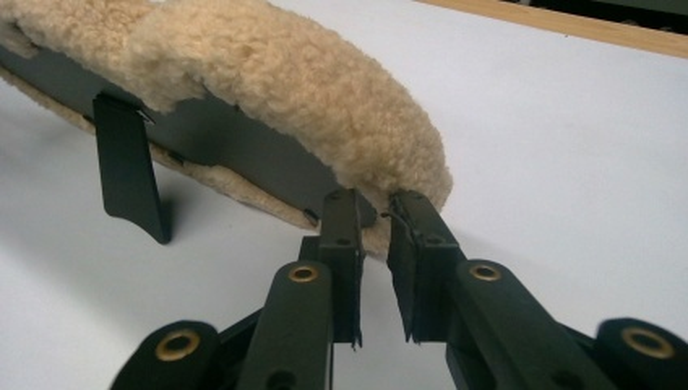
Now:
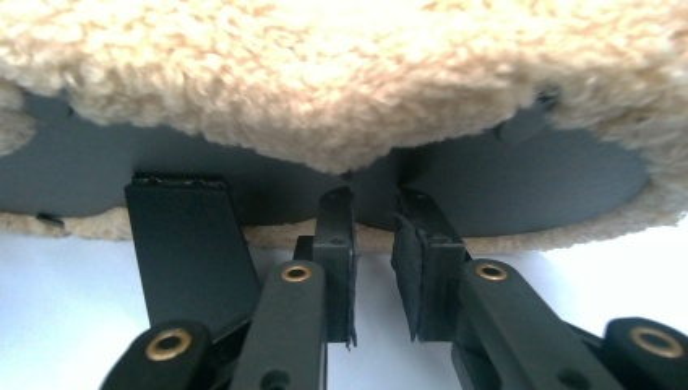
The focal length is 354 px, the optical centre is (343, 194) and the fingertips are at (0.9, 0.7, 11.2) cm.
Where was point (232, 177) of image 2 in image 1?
[145, 110]
